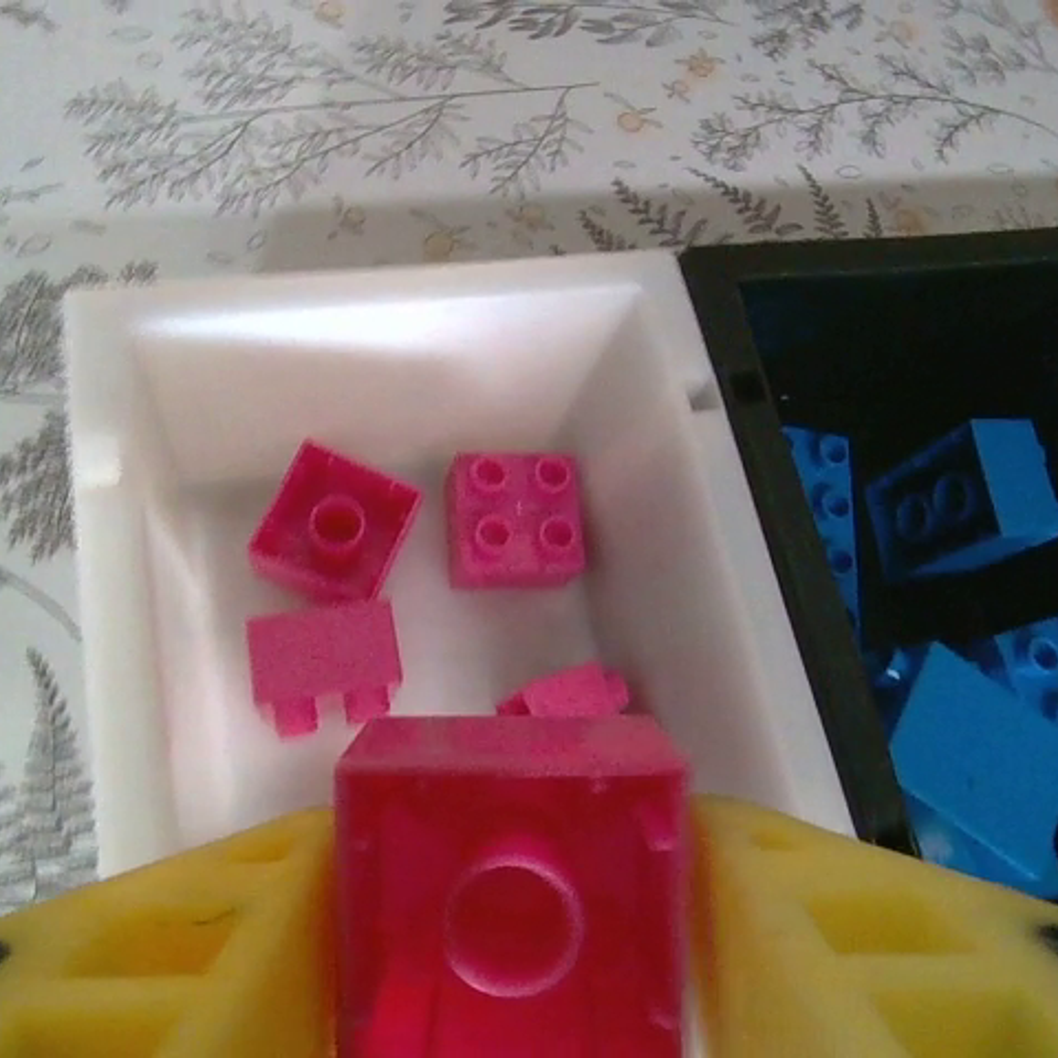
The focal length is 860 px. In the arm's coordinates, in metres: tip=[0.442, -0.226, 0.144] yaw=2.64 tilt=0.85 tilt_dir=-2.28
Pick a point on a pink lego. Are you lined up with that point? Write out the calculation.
Pink lego: at (512, 847)
Spot straight below the gripper: (519, 844)
Gap right in the picture ~ -0.005 m
Gap up in the picture ~ -0.001 m
Picture right, in the arm's axes = (cos(yaw), sin(yaw)) = (cos(2.64), sin(2.64)) = (-0.877, 0.481)
Picture up, in the arm's axes = (-sin(yaw), cos(yaw)) = (-0.481, -0.877)
Move = gap right * picture right + gap up * picture up = -0.005 * (-0.877, 0.481) + (-0.001) * (-0.481, -0.877) = (0.005, -0.002) m
Goal = tip + move = (0.442, -0.226) + (0.005, -0.002) = (0.447, -0.228) m
Distance to move = sqrt(0.005**2 + (-0.002)**2) = 0.005 m
Lined up (within 0.02 m)? 0.005 < 0.02, so yes
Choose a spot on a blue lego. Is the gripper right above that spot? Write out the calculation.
Blue lego: at (968, 505)
Spot straight below the gripper: (519, 844)
Gap right in the picture ~ 0.136 m
Gap up in the picture ~ 0.083 m
Picture right, in the arm's axes = (cos(yaw), sin(yaw)) = (cos(2.64), sin(2.64)) = (-0.877, 0.481)
Picture up, in the arm's axes = (-sin(yaw), cos(yaw)) = (-0.481, -0.877)
Move = gap right * picture right + gap up * picture up = 0.136 * (-0.877, 0.481) + 0.083 * (-0.481, -0.877) = (-0.159, -0.007) m
Goal = tip + move = (0.442, -0.226) + (-0.159, -0.007) = (0.283, -0.233) m
Distance to move = sqrt((-0.159)**2 + (-0.007)**2) = 0.159 m
Lined up (within 0.02 m)? 0.159 >= 0.02, so no
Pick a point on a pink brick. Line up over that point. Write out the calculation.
Pink brick: at (512, 505)
Spot straight below the gripper: (519, 844)
Gap right in the picture ~ 0.021 m
Gap up in the picture ~ 0.084 m
Picture right, in the arm's axes = (cos(yaw), sin(yaw)) = (cos(2.64), sin(2.64)) = (-0.877, 0.481)
Picture up, in the arm's axes = (-sin(yaw), cos(yaw)) = (-0.481, -0.877)
Move = gap right * picture right + gap up * picture up = 0.021 * (-0.877, 0.481) + 0.084 * (-0.481, -0.877) = (-0.059, -0.064) m
Goal = tip + move = (0.442, -0.226) + (-0.059, -0.064) = (0.383, -0.290) m
Distance to move = sqrt((-0.059)**2 + (-0.064)**2) = 0.087 m
Lined up before moving (within 0.02 m)? 0.087 >= 0.02, so no
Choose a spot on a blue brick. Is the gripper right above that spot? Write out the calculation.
Blue brick: at (977, 759)
Spot straight below the gripper: (519, 844)
Gap right in the picture ~ 0.106 m
Gap up in the picture ~ 0.017 m
Picture right, in the arm's axes = (cos(yaw), sin(yaw)) = (cos(2.64), sin(2.64)) = (-0.877, 0.481)
Picture up, in the arm's axes = (-sin(yaw), cos(yaw)) = (-0.481, -0.877)
Move = gap right * picture right + gap up * picture up = 0.106 * (-0.877, 0.481) + 0.017 * (-0.481, -0.877) = (-0.101, 0.036) m
Goal = tip + move = (0.442, -0.226) + (-0.101, 0.036) = (0.341, -0.190) m
Distance to move = sqrt((-0.101)**2 + 0.036**2) = 0.107 m
Lined up (within 0.02 m)? 0.107 >= 0.02, so no
